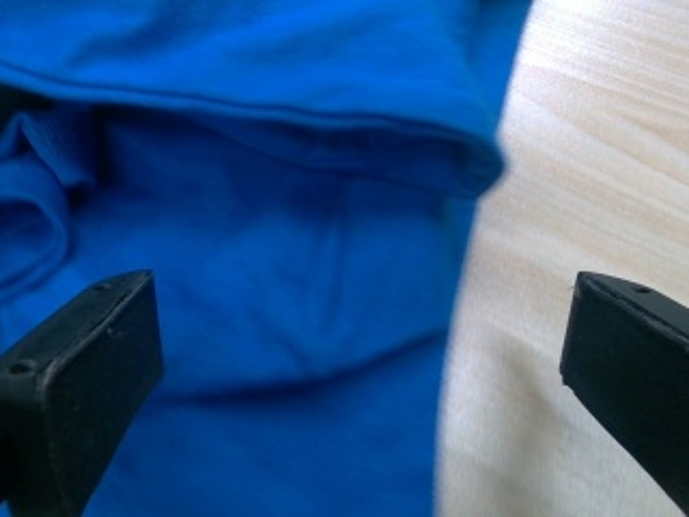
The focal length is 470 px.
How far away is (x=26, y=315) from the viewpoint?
9.3cm

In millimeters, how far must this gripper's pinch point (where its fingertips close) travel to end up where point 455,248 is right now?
26

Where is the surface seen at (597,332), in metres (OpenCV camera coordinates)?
(0.042, 0.012, 0.081)

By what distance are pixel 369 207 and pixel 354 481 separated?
57 mm

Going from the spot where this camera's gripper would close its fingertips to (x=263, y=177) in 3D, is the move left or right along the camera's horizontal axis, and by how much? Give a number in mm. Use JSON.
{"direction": "left", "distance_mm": 21}

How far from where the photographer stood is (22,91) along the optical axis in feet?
0.30

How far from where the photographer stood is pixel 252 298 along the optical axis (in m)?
0.10

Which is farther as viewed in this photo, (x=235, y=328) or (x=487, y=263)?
(x=487, y=263)

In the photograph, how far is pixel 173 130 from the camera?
109 mm

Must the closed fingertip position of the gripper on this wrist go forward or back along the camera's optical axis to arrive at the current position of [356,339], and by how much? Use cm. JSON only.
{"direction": "back", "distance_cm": 2.0}

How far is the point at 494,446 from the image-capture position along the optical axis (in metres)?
0.10

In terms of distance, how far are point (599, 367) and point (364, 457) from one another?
4.3cm

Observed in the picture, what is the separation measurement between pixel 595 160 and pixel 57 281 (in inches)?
5.72

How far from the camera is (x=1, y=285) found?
9.4 centimetres

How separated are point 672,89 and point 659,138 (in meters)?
0.02

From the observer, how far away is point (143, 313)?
75mm

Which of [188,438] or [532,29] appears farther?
[532,29]

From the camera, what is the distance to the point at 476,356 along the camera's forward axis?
4.44 inches

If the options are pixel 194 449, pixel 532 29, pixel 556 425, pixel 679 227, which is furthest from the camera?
pixel 532 29

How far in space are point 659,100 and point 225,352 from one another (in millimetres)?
152

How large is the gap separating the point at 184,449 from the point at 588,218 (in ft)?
0.38

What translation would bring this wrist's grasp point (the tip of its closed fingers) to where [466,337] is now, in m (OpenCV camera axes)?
(0.027, 0.012, 0.002)

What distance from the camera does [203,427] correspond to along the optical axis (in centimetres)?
8.6

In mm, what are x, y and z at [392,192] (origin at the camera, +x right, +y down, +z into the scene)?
(11, -15, 110)

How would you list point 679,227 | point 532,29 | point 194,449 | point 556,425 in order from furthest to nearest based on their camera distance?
point 532,29 → point 679,227 → point 556,425 → point 194,449

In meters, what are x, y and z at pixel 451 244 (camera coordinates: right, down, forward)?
(0.024, -0.003, 0.108)

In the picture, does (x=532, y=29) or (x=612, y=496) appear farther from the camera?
(x=532, y=29)
